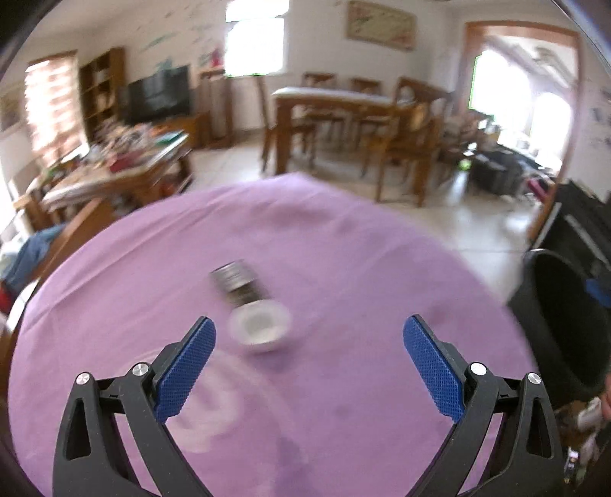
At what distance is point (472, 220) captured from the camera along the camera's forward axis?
166.9 cm

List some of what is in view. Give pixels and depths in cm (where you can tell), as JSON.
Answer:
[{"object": "small white plastic cup", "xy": [260, 325], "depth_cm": 16.6}, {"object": "round black plastic trash bin", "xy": [553, 325]}]

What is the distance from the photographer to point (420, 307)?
0.189 m

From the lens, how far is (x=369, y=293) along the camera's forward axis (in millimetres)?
201

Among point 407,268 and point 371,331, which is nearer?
point 371,331

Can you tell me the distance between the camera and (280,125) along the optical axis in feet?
5.277

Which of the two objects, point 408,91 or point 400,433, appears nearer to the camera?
point 400,433

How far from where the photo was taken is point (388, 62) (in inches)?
87.56

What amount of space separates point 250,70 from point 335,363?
3444 millimetres

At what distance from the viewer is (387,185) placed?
76.84 inches

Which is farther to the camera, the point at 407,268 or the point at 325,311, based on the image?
the point at 407,268

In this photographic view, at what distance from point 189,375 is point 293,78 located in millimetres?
3325

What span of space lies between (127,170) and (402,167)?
2.547 meters

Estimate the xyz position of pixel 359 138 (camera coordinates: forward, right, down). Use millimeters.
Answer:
(2702, 672, -1501)

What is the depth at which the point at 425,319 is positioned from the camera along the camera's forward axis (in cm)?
17.9

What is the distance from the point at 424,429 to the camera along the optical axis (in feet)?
0.369

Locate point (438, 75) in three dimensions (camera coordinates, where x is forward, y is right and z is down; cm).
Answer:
(202.2, 169.7, -234.0)

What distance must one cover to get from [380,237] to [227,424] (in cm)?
23.0
